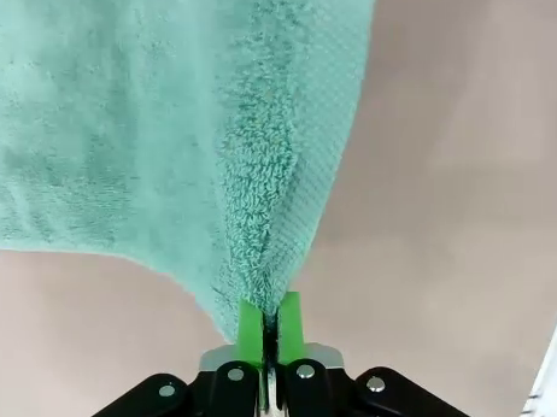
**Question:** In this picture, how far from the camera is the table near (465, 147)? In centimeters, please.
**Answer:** approx. 21.9 centimeters

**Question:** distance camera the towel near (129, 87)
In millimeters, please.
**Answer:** approx. 213 millimeters

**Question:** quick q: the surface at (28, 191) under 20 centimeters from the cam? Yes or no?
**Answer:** no

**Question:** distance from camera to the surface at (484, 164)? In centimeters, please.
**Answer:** approx. 22.1 centimeters

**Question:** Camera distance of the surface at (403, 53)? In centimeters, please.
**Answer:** approx. 20.3 centimeters

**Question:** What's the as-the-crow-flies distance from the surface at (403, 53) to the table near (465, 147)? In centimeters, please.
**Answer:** approx. 6.1 centimeters

